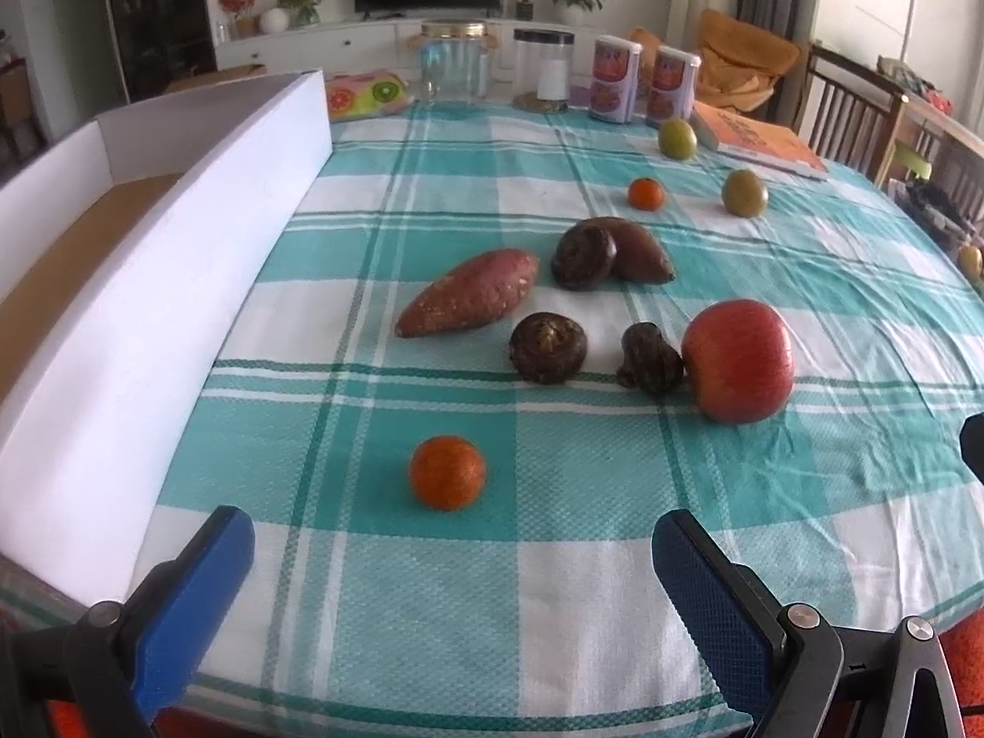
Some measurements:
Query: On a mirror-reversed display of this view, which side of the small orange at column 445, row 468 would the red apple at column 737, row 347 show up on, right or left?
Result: left
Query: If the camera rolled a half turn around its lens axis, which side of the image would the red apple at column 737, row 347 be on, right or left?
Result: left
